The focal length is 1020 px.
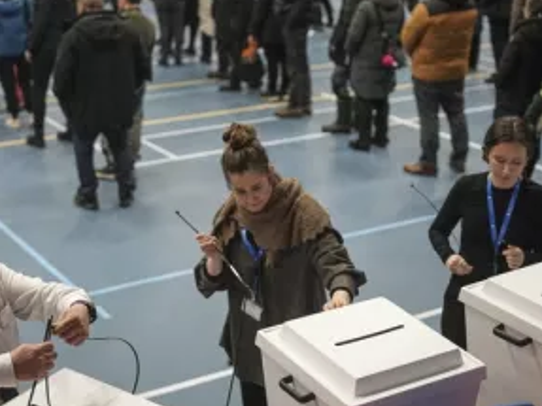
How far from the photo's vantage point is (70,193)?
26.1 ft

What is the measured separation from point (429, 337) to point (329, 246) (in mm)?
586

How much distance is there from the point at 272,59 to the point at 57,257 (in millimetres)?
4518

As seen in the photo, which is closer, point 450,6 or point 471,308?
point 471,308

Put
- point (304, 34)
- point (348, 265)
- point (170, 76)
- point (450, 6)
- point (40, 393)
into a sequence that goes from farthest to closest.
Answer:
1. point (170, 76)
2. point (304, 34)
3. point (450, 6)
4. point (348, 265)
5. point (40, 393)

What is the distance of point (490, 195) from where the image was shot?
4.21m

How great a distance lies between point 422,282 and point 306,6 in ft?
12.5

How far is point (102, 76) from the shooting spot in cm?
720

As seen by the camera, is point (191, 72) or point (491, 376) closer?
point (491, 376)

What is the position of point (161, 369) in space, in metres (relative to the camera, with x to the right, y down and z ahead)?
(-0.57, 0.87, 5.36)

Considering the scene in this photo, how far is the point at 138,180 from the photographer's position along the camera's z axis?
832 centimetres

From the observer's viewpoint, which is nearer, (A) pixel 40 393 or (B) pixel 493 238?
(A) pixel 40 393

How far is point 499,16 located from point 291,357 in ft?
28.4

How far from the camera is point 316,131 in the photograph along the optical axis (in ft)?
31.7

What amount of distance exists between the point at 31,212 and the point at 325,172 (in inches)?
96.7

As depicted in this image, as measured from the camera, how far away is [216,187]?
321 inches

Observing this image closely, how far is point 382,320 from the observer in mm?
3235

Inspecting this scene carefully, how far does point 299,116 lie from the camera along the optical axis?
1010 cm

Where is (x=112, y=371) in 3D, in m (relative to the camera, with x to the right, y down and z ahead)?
(-0.83, 0.88, 5.35)

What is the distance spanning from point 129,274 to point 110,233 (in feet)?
2.51

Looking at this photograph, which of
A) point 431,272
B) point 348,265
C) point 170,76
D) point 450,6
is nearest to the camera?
point 348,265

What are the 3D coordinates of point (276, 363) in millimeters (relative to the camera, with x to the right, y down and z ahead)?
(17, 500, 3220)

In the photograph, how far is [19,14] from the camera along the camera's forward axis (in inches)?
351
